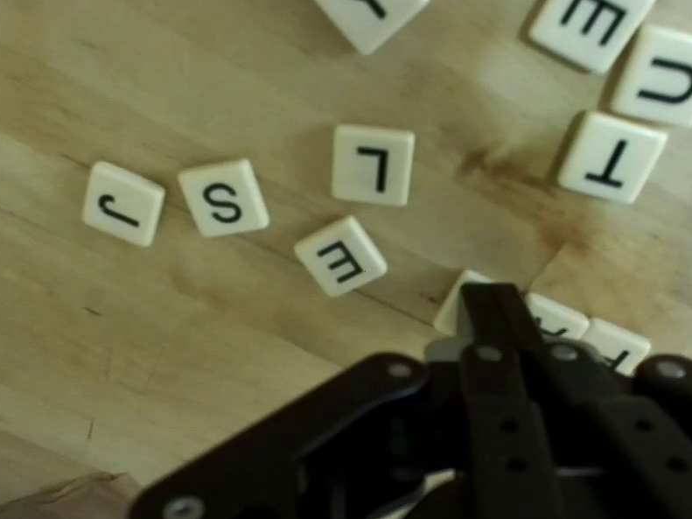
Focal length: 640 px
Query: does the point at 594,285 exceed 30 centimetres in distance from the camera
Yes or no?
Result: no
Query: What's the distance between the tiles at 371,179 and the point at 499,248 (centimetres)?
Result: 3.9
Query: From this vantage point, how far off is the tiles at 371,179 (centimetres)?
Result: 15.5
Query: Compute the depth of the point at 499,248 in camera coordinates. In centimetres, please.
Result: 16.5
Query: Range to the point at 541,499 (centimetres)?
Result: 7.8
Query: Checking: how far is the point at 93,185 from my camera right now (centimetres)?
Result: 16.7
